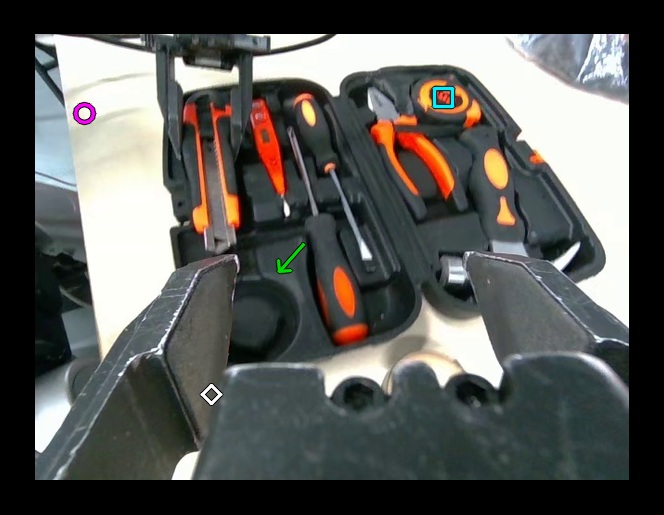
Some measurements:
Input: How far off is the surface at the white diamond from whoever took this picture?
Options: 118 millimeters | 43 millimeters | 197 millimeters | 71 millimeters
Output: 71 millimeters
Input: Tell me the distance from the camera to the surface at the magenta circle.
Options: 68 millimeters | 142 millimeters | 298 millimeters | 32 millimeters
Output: 298 millimeters
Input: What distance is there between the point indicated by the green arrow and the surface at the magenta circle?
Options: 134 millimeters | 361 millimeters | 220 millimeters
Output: 220 millimeters
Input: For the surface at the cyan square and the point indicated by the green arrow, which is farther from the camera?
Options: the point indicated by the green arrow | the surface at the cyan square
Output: the surface at the cyan square
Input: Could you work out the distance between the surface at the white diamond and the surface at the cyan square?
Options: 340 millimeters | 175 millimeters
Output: 340 millimeters
